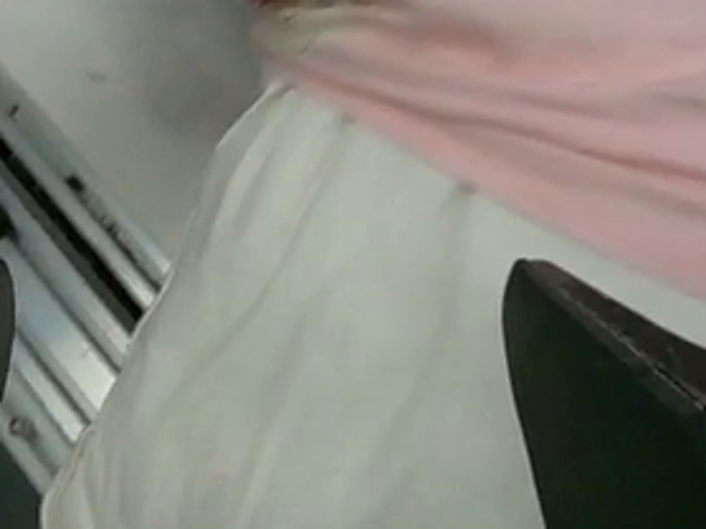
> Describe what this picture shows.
A close-up of white and pink fabric lying on a pale surface, with dark gripper fingers at the edges and metal rails on the left.
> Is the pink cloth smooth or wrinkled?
Wrinkled
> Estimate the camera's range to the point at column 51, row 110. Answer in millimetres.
about 531 mm
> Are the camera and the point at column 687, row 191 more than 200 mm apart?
yes
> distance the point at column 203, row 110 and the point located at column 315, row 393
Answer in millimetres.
about 247 mm
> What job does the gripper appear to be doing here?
It seems to be handling soft fabric items, though the exact task isn't clear.
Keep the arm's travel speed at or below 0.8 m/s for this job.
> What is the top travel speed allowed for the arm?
The arm may travel at up to 0.8 m/s.
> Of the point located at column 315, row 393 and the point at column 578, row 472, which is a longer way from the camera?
the point located at column 315, row 393
